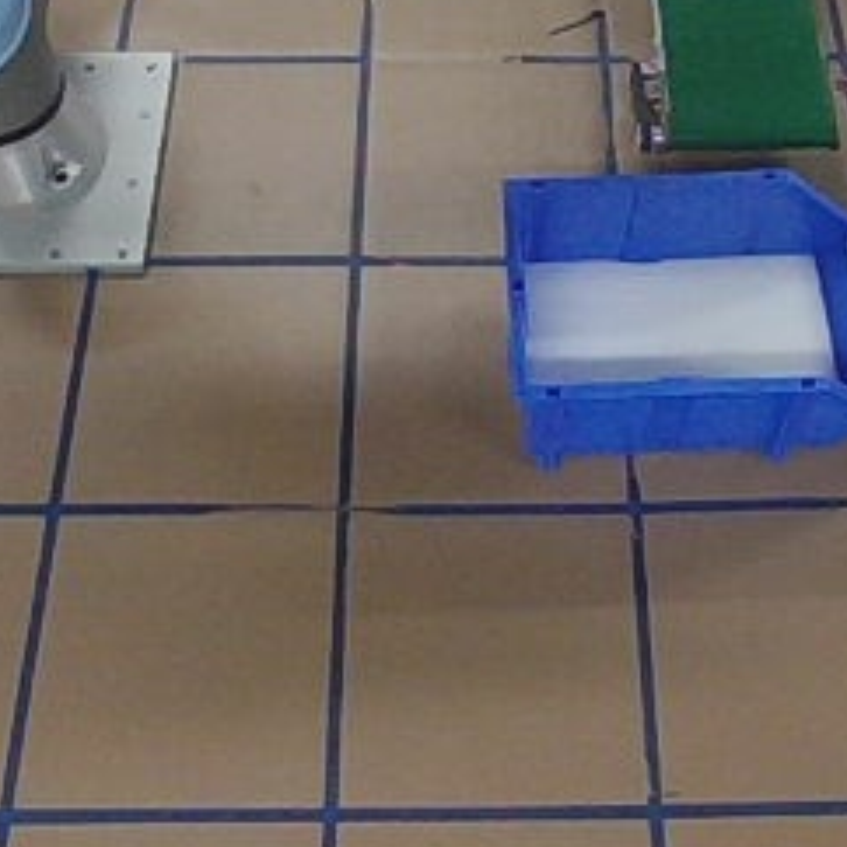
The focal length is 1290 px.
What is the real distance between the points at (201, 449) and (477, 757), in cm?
34.2
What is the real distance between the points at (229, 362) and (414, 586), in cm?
26.3
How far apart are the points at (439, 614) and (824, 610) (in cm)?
30.3
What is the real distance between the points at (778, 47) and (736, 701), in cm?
60.1
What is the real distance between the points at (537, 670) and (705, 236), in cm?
39.3
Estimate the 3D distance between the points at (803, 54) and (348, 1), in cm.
46.6
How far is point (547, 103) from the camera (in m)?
1.26
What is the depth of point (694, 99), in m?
1.18
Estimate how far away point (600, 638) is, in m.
1.01
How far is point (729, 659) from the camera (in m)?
1.00
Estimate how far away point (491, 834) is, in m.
0.94
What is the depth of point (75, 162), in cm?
118.7
